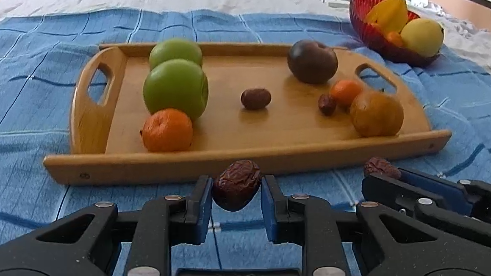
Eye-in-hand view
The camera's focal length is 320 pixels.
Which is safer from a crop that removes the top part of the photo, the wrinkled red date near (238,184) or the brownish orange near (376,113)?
the wrinkled red date

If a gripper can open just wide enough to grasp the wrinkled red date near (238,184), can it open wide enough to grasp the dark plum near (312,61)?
no

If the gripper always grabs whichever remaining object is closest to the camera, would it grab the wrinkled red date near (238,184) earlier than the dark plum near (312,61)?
yes

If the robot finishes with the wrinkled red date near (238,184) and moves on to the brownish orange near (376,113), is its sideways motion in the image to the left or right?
right

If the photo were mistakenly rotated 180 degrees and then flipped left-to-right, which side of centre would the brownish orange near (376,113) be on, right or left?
right

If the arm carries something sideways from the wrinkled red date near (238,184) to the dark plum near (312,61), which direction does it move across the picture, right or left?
right

